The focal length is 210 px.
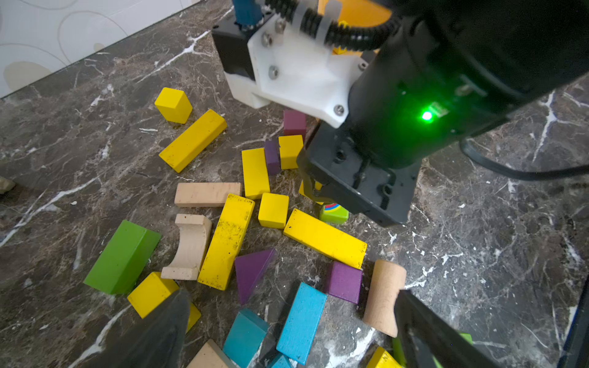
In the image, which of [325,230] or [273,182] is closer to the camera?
[325,230]

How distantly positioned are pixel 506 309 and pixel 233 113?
0.40m

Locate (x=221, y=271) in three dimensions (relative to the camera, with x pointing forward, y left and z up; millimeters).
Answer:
(211, 72, -84)

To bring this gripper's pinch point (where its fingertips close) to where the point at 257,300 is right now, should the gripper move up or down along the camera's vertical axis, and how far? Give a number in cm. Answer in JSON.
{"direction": "down", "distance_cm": 6.5}

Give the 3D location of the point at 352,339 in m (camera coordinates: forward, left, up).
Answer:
(0.207, -0.061, -0.147)

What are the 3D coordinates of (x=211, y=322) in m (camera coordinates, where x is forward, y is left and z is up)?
(0.208, 0.082, -0.132)

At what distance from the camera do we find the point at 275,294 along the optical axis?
0.722 feet

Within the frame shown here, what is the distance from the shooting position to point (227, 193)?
0.24 meters

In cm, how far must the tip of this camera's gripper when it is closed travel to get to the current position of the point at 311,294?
12.6

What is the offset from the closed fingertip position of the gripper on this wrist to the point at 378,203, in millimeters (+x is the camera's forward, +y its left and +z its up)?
(15, -46, 41)

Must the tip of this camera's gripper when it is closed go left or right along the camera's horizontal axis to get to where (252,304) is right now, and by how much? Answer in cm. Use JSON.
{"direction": "left", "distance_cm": 4.2}

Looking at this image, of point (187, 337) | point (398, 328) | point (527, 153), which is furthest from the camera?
point (527, 153)

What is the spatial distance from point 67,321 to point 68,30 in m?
0.41

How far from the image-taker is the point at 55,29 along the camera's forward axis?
12.87 inches

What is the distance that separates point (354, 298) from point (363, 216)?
93 millimetres

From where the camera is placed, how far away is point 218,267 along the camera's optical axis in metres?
0.21

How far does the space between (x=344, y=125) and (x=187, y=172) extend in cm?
22.6

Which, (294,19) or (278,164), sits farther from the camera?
(278,164)

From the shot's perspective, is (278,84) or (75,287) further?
(75,287)

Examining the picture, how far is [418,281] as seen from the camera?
0.23m

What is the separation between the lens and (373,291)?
20.6 cm

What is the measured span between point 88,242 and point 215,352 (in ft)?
0.61

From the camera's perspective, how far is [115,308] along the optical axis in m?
0.21

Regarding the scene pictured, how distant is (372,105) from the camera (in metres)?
0.10

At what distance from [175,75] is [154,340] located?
36.6cm

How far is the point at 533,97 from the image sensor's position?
0.07 m

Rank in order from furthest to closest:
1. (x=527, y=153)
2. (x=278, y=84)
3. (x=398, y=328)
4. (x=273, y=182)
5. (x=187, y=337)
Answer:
(x=527, y=153)
(x=273, y=182)
(x=187, y=337)
(x=278, y=84)
(x=398, y=328)
